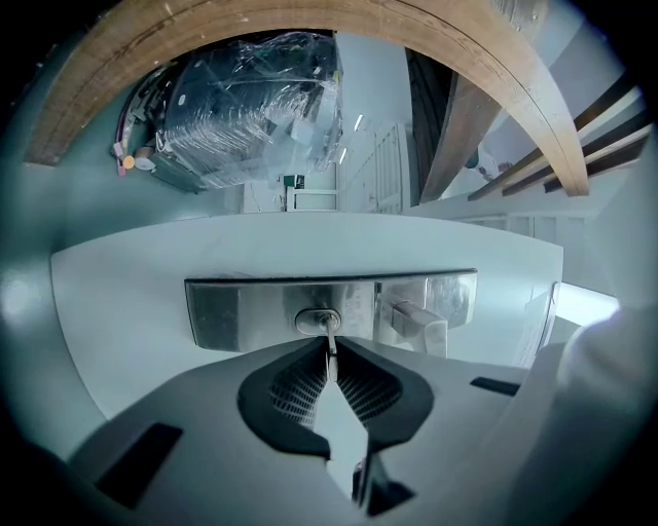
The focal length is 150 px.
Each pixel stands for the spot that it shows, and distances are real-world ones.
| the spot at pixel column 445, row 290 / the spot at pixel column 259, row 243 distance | 19 cm. |
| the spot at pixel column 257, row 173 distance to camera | 80 cm. |
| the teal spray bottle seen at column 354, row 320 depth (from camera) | Teal spray bottle not found. |
